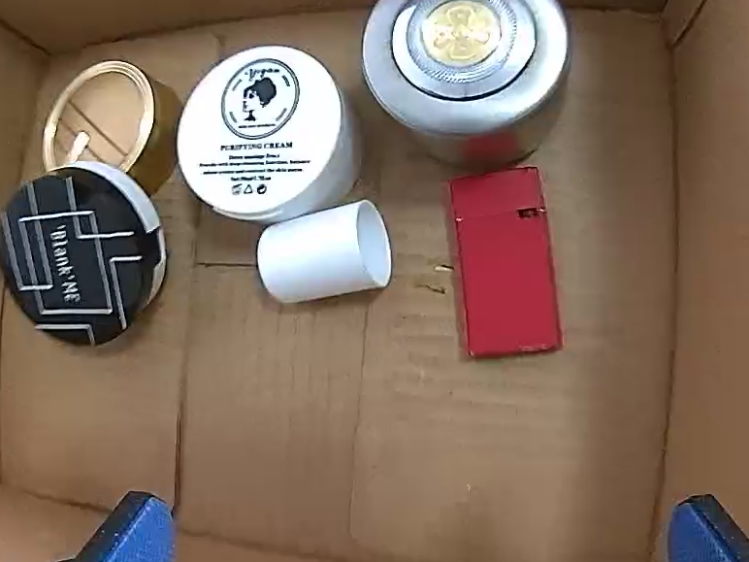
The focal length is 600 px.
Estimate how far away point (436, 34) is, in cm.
17.4
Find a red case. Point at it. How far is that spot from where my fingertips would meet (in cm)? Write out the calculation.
Where the fingertips would meet: at (420, 490), depth ~ 12.9 cm
Red case: at (501, 243), depth ~ 21.4 cm
Forward = object depth - fingertip depth = 21.4 - 12.9 = 8.5 cm
Right of the fingertips ~ 3.0 cm
Down from the fingertips ~ -6.6 cm
Straight-line distance = sqrt(forward**2 + right**2 + down**2) = sqrt(8.5**2 + 3.0**2 + (-6.6)**2) = 11.2 cm
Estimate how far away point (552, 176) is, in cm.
21.9
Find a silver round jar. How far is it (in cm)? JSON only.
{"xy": [463, 41], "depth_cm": 17.2}
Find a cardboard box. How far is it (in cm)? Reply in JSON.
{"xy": [420, 537], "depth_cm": 22.2}
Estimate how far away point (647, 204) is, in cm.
21.3
